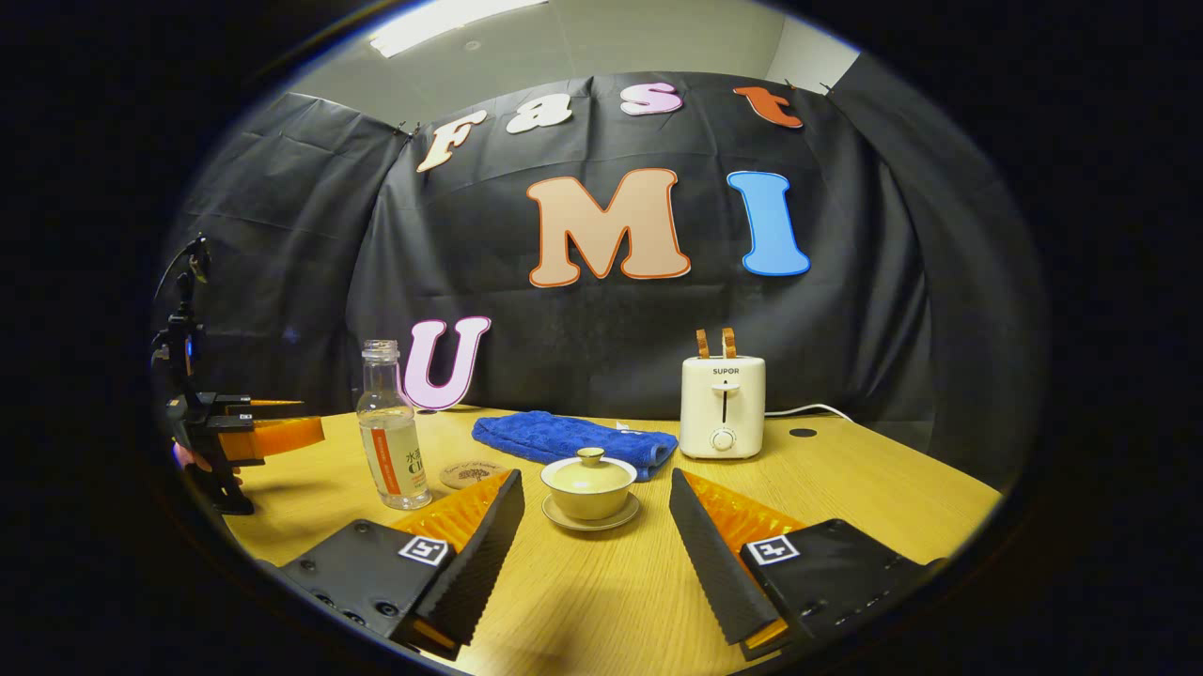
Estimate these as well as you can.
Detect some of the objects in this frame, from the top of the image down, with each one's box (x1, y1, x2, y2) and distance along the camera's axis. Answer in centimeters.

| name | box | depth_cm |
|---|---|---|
| black curtain | [348, 72, 933, 450] | 77.2 |
| colorful letter cutout | [416, 110, 487, 173] | 78.3 |
| colorful letter cutout | [526, 168, 691, 287] | 65.3 |
| colorful letter cutout | [727, 171, 810, 276] | 58.0 |
| colorful letter cutout | [403, 316, 491, 410] | 74.5 |
| clear plastic bottle | [356, 340, 431, 510] | 22.6 |
| white toaster | [679, 356, 766, 459] | 40.1 |
| blue towel | [472, 411, 678, 482] | 45.4 |
| round wooden coaster | [440, 460, 508, 490] | 33.1 |

